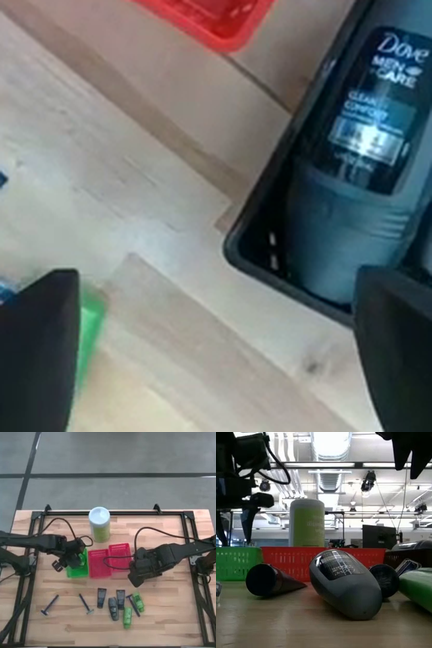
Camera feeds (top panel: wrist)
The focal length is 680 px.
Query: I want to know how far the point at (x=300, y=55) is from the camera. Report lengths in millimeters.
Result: 283 mm
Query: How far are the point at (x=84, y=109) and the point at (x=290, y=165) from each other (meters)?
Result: 0.097 m
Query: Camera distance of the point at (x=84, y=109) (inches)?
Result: 11.1 in
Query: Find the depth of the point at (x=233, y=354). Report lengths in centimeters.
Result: 30.0 cm
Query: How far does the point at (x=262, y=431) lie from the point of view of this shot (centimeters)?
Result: 30.6 cm
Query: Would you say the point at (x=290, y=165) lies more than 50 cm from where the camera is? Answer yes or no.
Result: no
